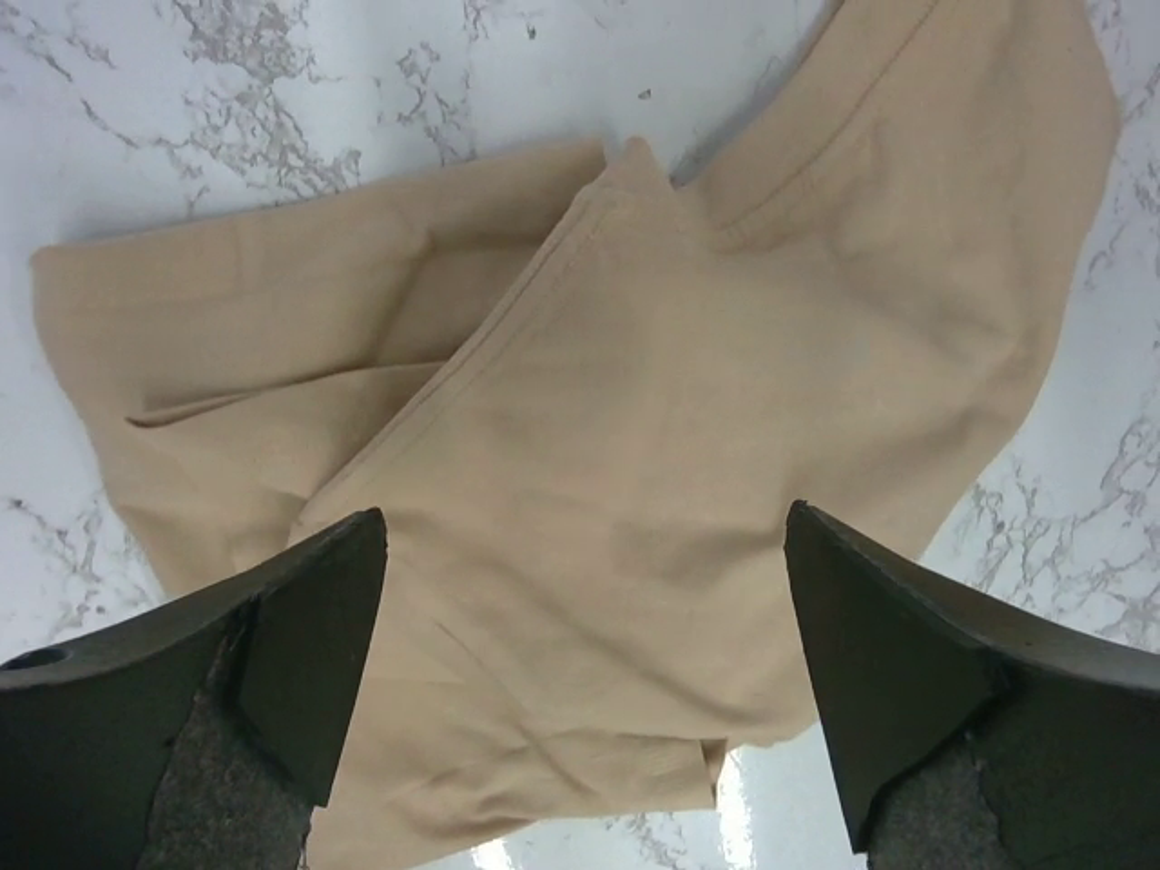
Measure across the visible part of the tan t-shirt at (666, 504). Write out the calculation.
Physical span ≈ 21.5 cm
Edges: (554, 142), (740, 743)
Span in the image = √((740 − 554)² + (743 − 142)²) = 629 px
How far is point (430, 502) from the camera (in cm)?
22.1
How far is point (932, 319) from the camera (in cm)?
24.9
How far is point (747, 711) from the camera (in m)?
0.25
